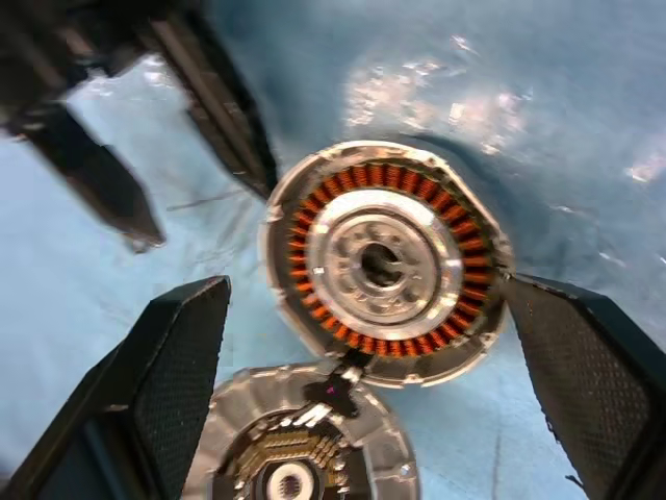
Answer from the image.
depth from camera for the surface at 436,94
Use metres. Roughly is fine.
0.15m.
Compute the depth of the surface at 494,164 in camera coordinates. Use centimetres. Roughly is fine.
15cm.
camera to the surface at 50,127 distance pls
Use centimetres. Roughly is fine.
15cm.
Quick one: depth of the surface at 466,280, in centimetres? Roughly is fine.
13cm.
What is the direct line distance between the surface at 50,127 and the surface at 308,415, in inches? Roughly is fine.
6in.
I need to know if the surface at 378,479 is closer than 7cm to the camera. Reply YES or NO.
NO.
